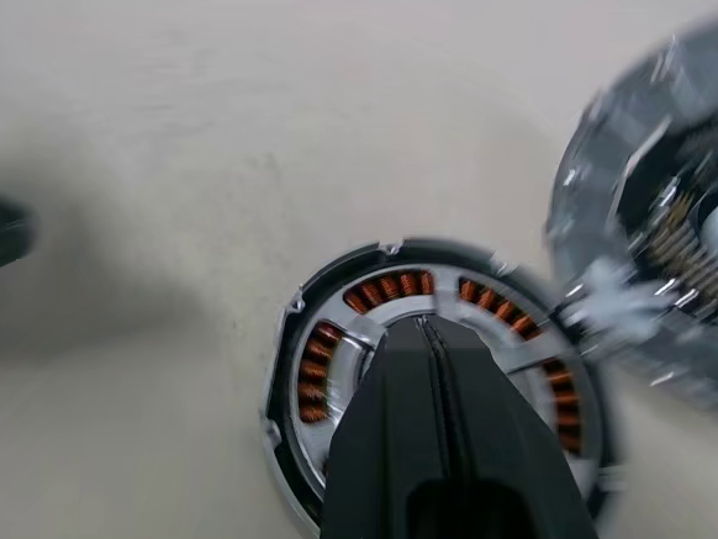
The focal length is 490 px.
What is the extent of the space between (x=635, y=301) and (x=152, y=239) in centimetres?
15.9

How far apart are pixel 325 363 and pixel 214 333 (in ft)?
0.167

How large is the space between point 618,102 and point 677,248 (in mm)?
44

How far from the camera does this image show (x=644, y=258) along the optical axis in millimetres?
134

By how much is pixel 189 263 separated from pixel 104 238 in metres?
0.031

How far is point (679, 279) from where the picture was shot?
0.428ft

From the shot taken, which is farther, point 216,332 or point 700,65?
point 216,332

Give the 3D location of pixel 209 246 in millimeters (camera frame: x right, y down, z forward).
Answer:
(-55, -9, 179)

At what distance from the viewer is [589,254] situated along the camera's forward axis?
14.0 centimetres

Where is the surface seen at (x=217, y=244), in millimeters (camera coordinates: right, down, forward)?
(-52, -9, 180)

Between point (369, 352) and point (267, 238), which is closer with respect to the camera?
point (369, 352)

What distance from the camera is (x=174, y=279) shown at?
16.8 centimetres

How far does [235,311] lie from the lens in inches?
6.50

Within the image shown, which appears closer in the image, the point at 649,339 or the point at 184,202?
the point at 649,339

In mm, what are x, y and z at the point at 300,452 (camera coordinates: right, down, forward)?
(-14, 42, 112)

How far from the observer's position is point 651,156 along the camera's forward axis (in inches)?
5.15

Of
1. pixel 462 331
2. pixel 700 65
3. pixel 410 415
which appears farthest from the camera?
pixel 700 65

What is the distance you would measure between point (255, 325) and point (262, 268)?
2.4cm

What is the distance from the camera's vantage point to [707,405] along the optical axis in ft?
0.411

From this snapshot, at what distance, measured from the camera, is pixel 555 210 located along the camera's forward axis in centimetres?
14.4

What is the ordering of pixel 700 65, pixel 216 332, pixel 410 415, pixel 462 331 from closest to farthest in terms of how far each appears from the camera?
pixel 410 415, pixel 462 331, pixel 700 65, pixel 216 332

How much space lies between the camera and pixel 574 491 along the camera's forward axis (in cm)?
5.9

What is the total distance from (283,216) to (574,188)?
0.347 feet
